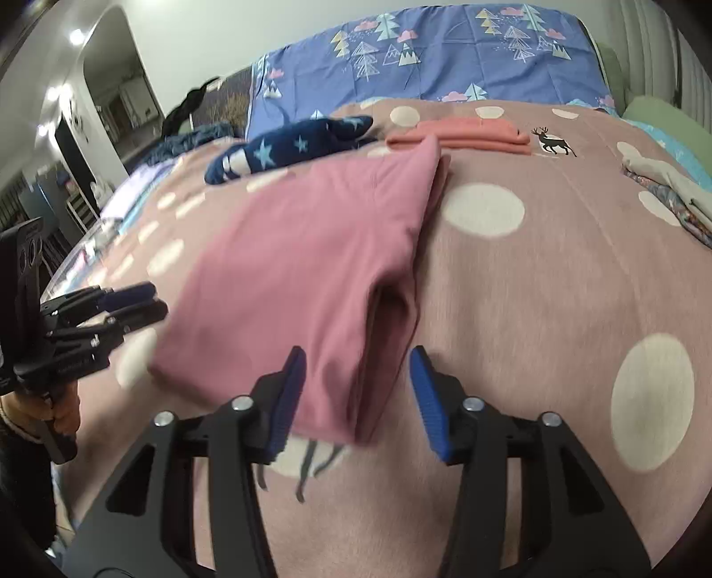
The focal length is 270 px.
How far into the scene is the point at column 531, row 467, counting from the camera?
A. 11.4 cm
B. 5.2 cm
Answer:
B
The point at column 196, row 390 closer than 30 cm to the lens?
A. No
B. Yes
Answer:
B
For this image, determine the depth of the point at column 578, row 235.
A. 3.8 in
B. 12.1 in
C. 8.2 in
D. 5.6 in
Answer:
D
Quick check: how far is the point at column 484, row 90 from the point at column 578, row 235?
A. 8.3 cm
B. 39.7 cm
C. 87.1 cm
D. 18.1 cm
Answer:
C
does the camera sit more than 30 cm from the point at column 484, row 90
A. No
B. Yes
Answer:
B
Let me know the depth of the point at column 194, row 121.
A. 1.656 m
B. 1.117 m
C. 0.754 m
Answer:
B
